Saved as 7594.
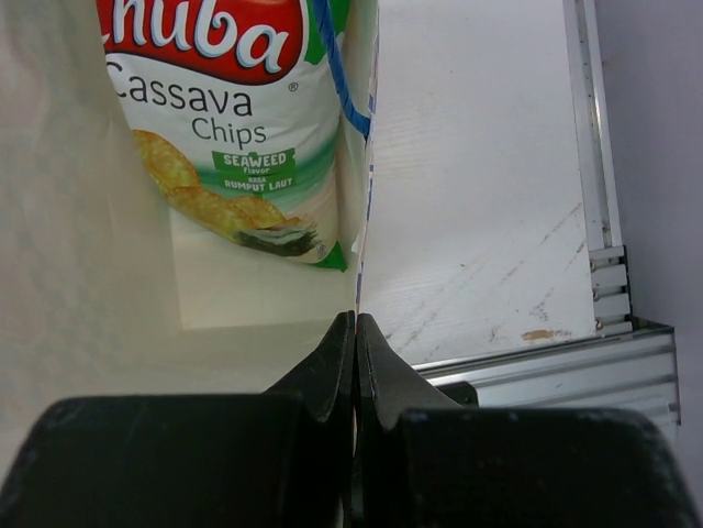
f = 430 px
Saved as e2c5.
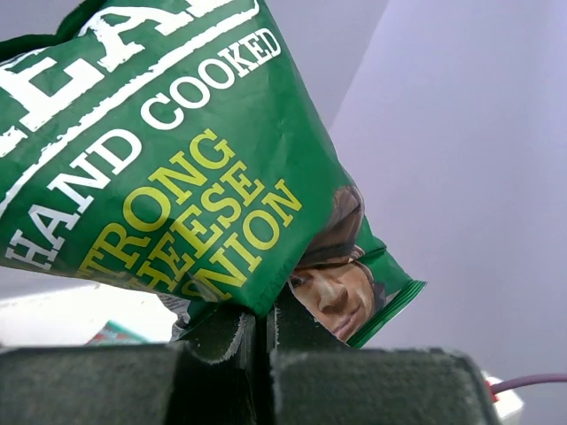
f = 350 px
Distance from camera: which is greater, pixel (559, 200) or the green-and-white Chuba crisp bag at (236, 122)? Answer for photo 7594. pixel (559, 200)
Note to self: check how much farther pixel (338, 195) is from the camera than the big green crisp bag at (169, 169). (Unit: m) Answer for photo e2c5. roughly 0.030m
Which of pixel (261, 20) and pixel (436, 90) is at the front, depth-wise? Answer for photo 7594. pixel (261, 20)
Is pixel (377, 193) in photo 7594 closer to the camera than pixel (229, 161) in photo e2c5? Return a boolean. false
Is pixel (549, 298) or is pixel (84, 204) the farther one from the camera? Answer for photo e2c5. pixel (549, 298)
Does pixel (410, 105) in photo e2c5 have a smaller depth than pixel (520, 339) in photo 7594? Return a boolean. false
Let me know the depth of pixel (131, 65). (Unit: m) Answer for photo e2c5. roughly 0.097m
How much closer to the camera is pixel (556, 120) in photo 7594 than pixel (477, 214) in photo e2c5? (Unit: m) 0.217m
